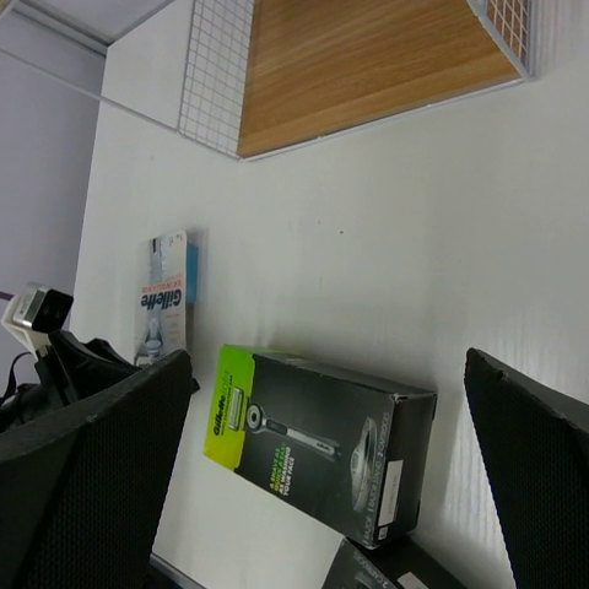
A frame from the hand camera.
is it lined up with the wooden board at pixel (335, 64) within 2.7 cm or not
(A) Yes
(B) No
Answer: (B) No
How far should I advance the hand so its fingertips are level with the wooden board at pixel (335, 64)?
(A) 20.1 cm
(B) 60.2 cm
(C) 34.8 cm
(D) 104.1 cm
Answer: (C) 34.8 cm
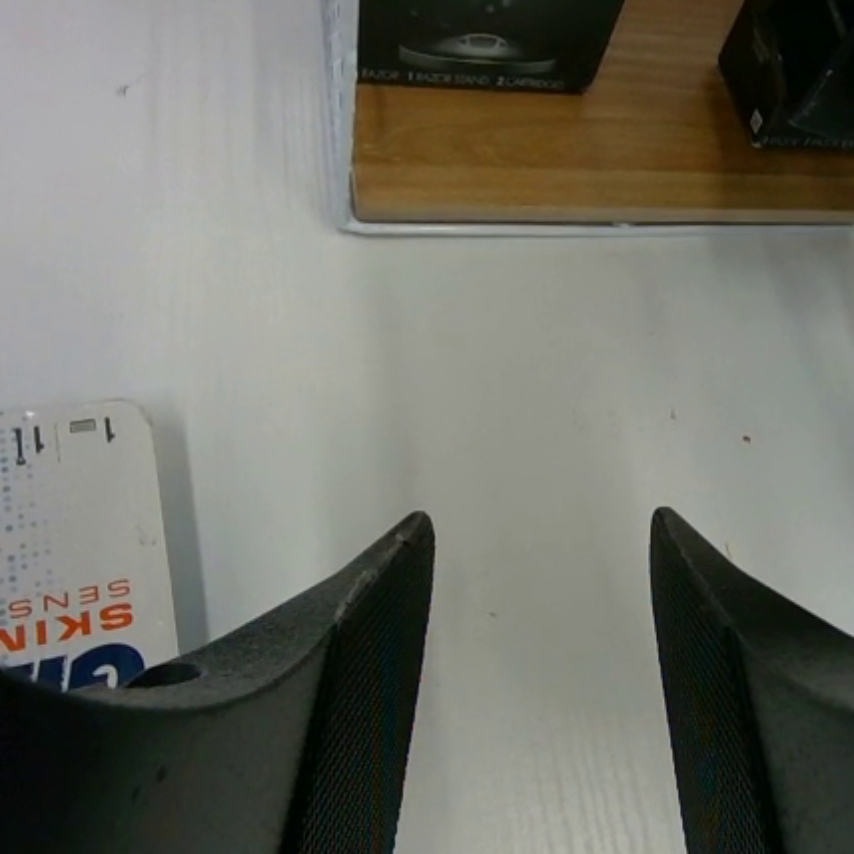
is it lined up with the wooden board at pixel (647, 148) within 4 cm or not
(A) No
(B) Yes
Answer: (A) No
How far should I advance the hand so its fingertips are level with the wooden board?
(A) 20.6 cm
(B) 12.1 cm
Answer: (A) 20.6 cm
